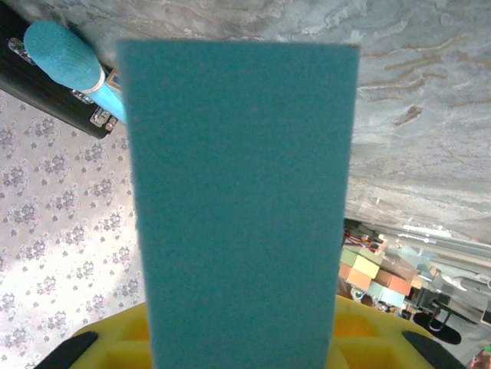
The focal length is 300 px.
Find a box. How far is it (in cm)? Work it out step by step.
Pixel: (384, 278)
Opposite edges: (377, 274), (410, 289)
Span in pixels = √((410 − 377)² + (289 − 274)²) = 36 px
True span ≈ 11.1 cm
Depth = focal length × true span ÷ span in pixels = 300 × 11.1 ÷ 36 = 92.5 cm
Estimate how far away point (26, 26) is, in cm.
30.6
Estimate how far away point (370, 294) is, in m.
0.926
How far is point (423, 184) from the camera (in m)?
0.219
